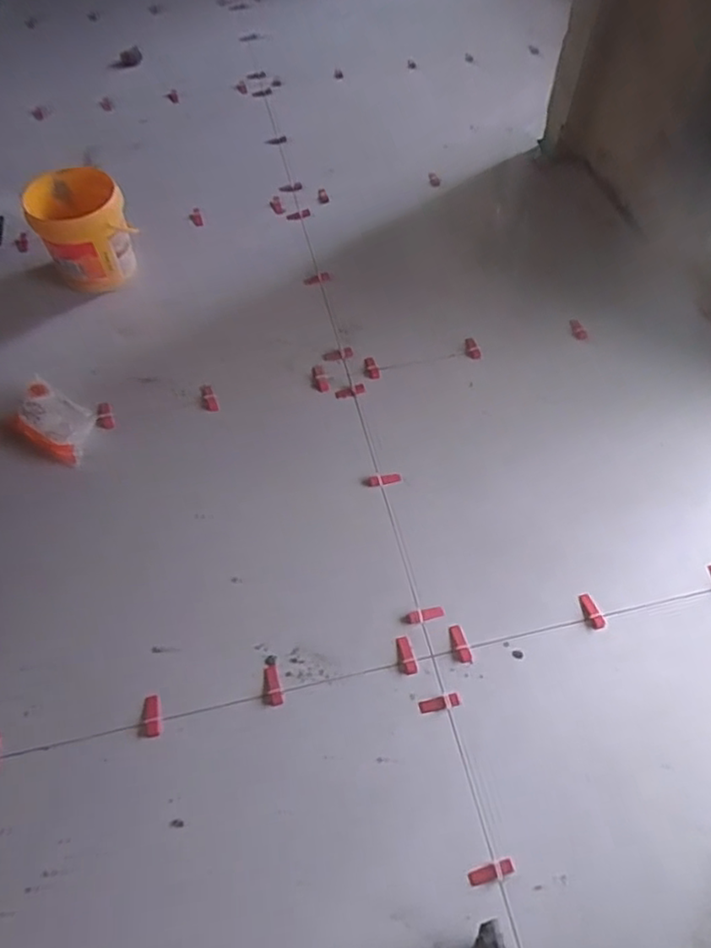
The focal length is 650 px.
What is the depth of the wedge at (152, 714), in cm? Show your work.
Edges: (150, 695), (154, 738)
Real size ≈ 8.1 cm
Size in the image = √((154 − 150)² + (738 − 695)²) = 43 px
Depth = focal length × real size / size in the image = 650 × 8.1 / 43 = 122.4 cm
